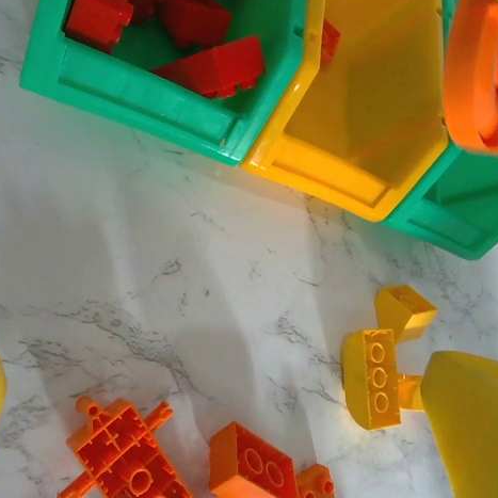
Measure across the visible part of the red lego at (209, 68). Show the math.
Actual span: about 2.3 cm
Edge pixels: (204, 51), (219, 97)
Span in pixels = sqrt((219 - 204)^2 + (97 - 51)^2) = 48 px
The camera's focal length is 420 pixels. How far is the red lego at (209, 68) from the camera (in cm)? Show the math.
Distance = focal length * actual span / span in pixels = 420 * 2.3 / 48 = 20.1 cm
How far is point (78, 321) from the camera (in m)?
0.210
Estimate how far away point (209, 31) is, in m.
0.248
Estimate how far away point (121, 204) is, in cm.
23.3
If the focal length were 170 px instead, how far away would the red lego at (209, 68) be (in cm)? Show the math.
Distance = focal length * actual span / span in pixels = 170 * 2.3 / 48 = 8.1 cm
